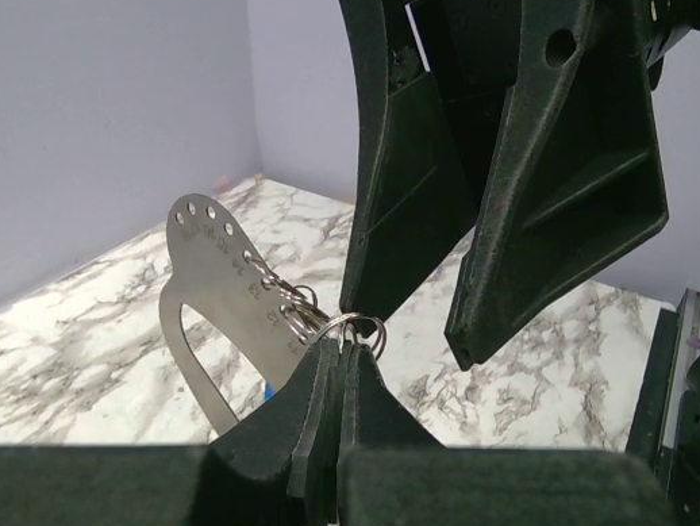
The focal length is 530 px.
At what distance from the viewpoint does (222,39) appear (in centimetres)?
85.1

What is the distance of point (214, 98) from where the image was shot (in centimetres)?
87.5

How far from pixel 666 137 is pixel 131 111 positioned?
703 mm

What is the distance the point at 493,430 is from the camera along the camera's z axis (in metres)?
0.515

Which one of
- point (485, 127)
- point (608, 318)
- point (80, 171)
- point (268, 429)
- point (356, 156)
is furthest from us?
point (356, 156)

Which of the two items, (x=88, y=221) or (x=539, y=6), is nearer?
(x=539, y=6)

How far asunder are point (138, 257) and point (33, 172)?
0.562 ft

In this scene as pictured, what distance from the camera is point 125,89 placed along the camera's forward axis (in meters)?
0.733

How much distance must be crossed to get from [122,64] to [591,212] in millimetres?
716

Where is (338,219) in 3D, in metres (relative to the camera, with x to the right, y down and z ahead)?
(-0.018, -0.070, 0.870)

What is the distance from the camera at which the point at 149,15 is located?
728 millimetres

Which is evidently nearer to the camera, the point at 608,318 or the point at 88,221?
the point at 608,318

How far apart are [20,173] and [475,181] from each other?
2.079 feet

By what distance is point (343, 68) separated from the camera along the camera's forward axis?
32.89 inches

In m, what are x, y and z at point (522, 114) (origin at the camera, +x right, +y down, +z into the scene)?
(0.045, -0.038, 0.138)

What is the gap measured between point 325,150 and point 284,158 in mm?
98

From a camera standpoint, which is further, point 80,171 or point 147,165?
point 147,165

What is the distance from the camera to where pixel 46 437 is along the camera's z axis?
0.503 metres

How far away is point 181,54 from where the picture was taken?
0.794 m

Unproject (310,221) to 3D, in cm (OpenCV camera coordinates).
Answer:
(-6.4, -6.7, 86.8)

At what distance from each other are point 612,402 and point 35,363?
0.629 meters

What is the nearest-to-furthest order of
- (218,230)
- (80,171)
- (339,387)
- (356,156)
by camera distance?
1. (339,387)
2. (218,230)
3. (80,171)
4. (356,156)

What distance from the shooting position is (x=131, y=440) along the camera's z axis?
501mm
